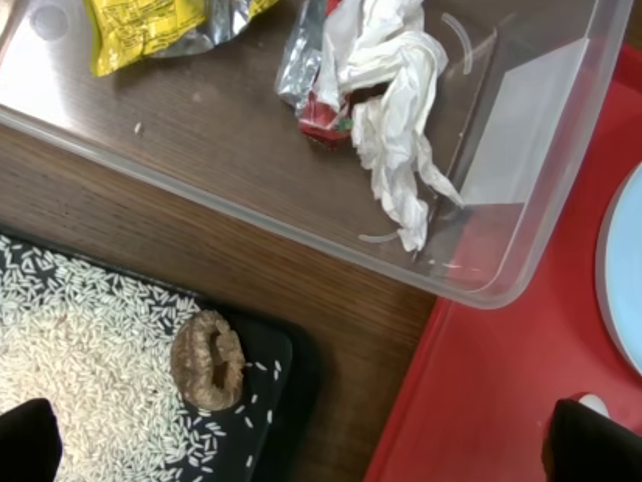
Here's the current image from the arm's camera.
(1) distance from camera to pixel (588, 450)? Tell me briefly.
Solution: Roughly 8.3 centimetres from the viewpoint.
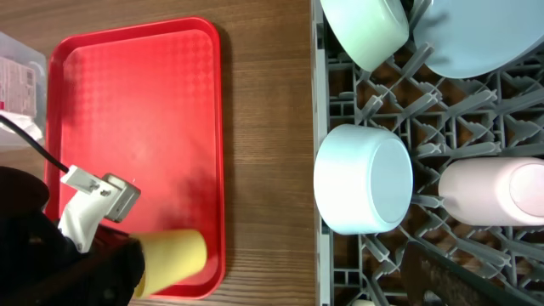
(2) distance from camera to pixel (377, 48)? Tell me briefly.
Solution: Roughly 27.6 centimetres from the viewpoint.
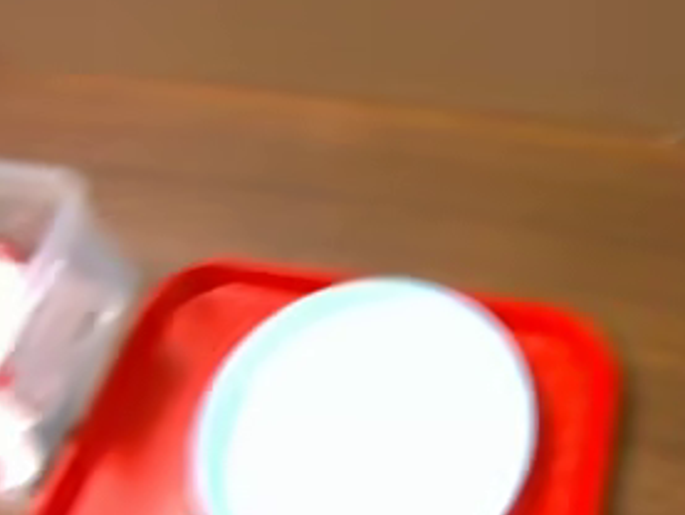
(3) distance from camera to pixel (364, 167)? Tell me briefly.
Solution: Roughly 57.9 centimetres from the viewpoint.
